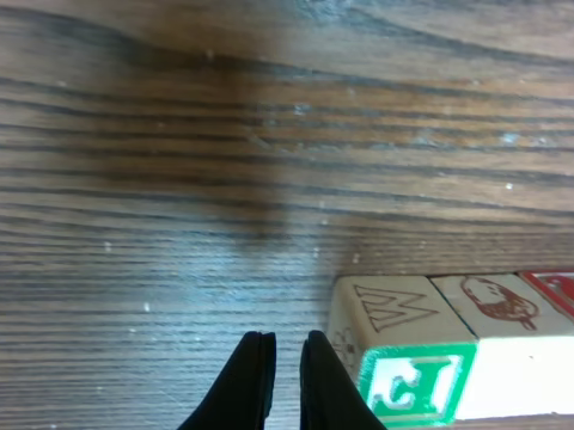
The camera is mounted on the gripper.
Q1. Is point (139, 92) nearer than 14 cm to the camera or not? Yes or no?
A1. yes

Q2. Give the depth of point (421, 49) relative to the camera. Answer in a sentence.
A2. The z-distance from the camera to point (421, 49) is 9.5 cm.

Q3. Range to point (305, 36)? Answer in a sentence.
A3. The z-distance from the camera to point (305, 36) is 9.0 cm.

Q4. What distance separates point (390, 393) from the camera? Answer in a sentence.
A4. Measured from the camera, point (390, 393) is 9.8 cm away.

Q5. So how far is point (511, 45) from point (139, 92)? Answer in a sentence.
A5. In the real scene, point (511, 45) and point (139, 92) are separated by 9.2 cm, point to point.

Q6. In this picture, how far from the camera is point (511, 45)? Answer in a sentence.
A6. From the viewpoint of this photo, point (511, 45) is 9.8 cm away.

